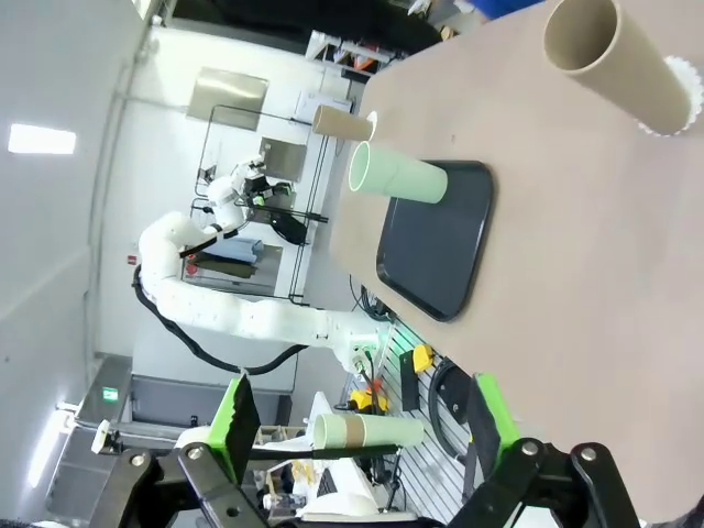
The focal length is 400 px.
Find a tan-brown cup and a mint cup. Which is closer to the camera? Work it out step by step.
Tan-brown cup: at (595, 43), depth ≈ 27.6 cm
Mint cup: at (380, 171), depth ≈ 62.0 cm
Depths: 27.6 < 62.0
Closer to the camera: tan-brown cup
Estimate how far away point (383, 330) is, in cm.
111.8
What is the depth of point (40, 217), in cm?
231.1
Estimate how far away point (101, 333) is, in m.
4.038
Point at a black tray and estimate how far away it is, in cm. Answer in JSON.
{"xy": [431, 244], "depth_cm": 71.0}
